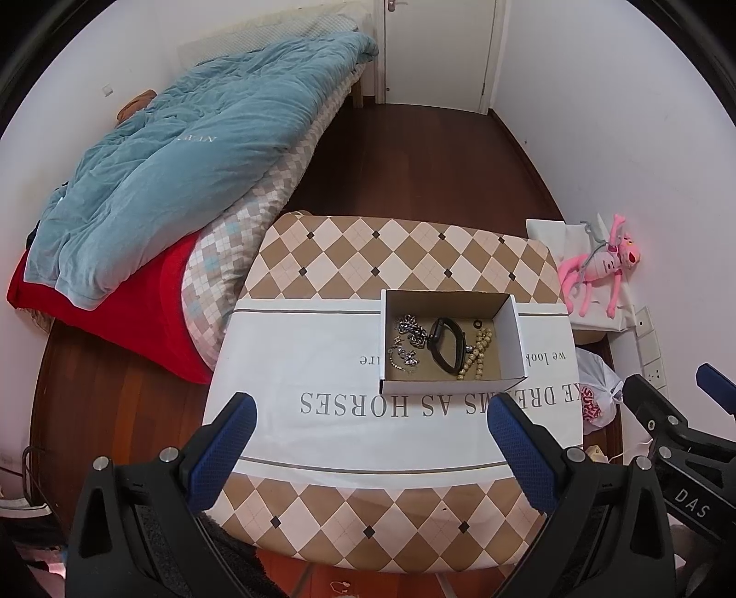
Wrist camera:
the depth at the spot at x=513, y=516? 27.1 cm
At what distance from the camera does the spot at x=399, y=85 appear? 170.4 cm
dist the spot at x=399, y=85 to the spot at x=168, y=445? 263.6 cm
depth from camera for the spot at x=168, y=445 70.0 cm
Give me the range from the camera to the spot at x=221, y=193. 46.2 cm
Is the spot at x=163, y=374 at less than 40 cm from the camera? Nope
